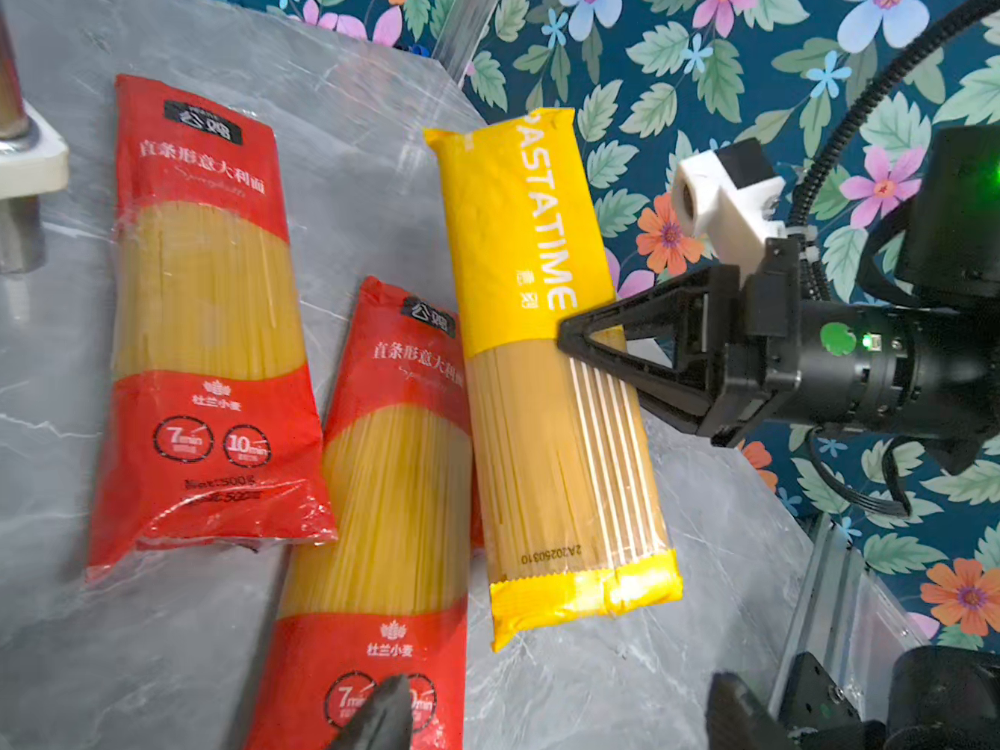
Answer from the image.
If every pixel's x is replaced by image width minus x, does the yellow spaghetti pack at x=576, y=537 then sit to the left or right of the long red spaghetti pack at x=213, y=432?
left
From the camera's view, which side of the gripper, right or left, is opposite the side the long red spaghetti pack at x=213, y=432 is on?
right
